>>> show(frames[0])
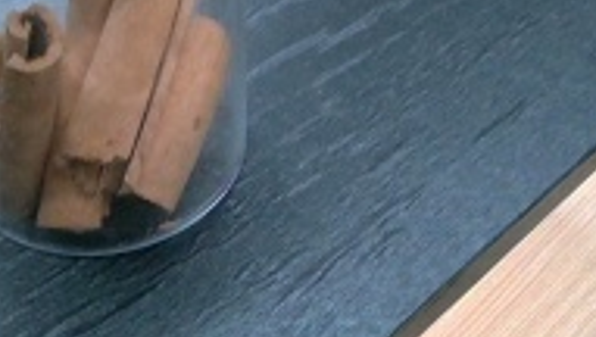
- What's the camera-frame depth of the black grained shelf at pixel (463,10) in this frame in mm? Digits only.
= 200
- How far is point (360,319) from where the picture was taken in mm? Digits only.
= 130
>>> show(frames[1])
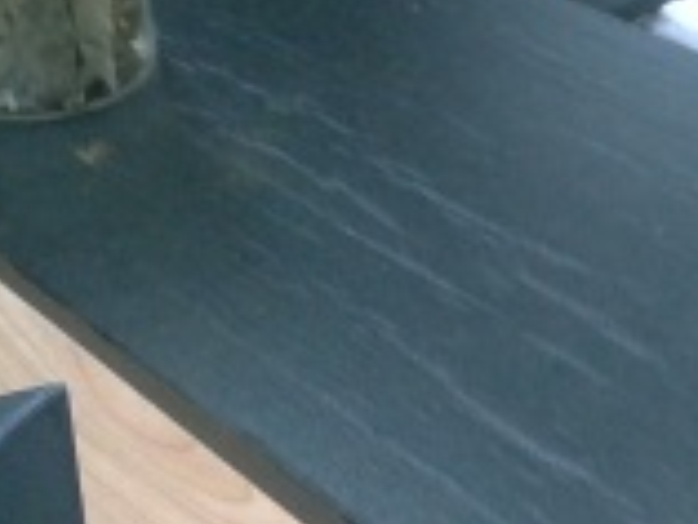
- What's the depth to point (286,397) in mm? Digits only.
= 207
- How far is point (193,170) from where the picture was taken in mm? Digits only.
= 270
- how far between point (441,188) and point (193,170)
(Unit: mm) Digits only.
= 67
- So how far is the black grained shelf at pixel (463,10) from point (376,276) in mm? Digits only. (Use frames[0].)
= 98
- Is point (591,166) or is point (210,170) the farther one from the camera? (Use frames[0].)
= point (591,166)
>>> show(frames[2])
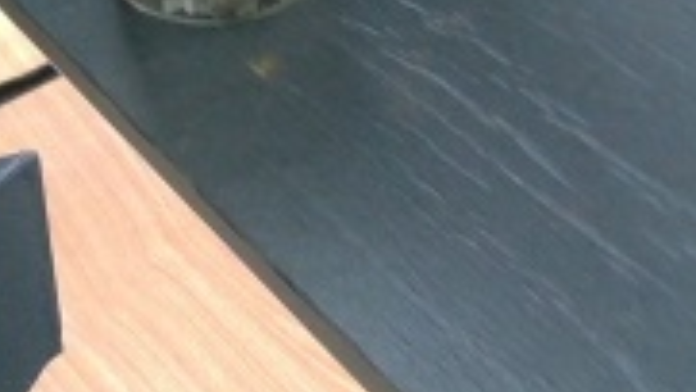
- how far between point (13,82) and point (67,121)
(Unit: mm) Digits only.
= 49
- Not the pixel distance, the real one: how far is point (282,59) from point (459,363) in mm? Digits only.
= 104
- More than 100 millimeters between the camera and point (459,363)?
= Yes
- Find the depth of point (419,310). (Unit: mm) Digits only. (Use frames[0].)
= 134
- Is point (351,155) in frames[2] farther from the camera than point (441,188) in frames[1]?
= No
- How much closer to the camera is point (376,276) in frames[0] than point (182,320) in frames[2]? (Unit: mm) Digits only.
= 297
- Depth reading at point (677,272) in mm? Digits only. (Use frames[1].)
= 230
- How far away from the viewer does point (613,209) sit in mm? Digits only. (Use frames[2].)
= 207
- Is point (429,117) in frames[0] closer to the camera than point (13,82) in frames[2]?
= Yes
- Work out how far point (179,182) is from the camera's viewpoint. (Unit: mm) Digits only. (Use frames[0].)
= 134
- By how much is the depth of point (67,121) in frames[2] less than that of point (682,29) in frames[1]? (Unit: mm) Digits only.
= 1498
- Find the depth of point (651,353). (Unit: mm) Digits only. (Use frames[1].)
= 210
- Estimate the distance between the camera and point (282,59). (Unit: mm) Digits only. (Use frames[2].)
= 240
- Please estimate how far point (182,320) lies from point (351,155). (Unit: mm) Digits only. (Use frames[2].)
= 243
